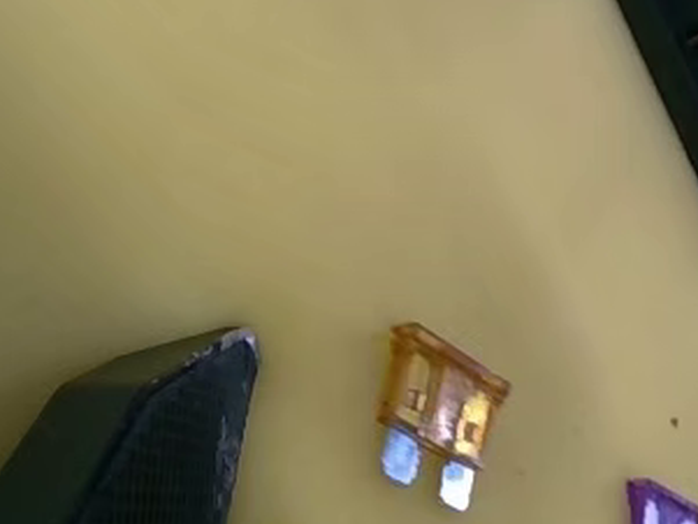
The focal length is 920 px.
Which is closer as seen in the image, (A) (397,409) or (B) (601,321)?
(A) (397,409)

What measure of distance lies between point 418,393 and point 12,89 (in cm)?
5.5

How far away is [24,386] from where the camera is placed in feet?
0.278

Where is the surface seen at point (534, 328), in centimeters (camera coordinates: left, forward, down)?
(-2.7, 13.3, 1.0)

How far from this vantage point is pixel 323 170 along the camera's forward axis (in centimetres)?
11.4

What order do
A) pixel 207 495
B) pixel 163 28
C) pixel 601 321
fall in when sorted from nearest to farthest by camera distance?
pixel 207 495 < pixel 163 28 < pixel 601 321

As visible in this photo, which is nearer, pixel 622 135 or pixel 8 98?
pixel 8 98

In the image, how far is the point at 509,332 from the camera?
128 millimetres

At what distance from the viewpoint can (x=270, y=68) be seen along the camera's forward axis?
0.373 feet

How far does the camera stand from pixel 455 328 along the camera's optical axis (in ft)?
0.393

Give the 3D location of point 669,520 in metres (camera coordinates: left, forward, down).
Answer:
(-0.051, 0.141, 0.042)

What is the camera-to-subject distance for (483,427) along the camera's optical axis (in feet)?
0.392

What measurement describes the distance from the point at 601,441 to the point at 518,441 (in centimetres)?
2.1

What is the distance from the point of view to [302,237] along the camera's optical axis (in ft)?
0.359

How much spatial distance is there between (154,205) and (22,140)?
0.014 m

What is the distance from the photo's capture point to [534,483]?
12.4 centimetres

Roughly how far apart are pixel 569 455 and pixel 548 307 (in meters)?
0.022

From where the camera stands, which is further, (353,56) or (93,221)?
(353,56)

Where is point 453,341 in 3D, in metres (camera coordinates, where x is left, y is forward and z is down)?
(-0.014, 0.118, 0.010)

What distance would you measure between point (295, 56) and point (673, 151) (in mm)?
116

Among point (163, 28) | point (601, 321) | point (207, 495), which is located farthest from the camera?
point (601, 321)

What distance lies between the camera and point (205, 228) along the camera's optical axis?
0.333 ft
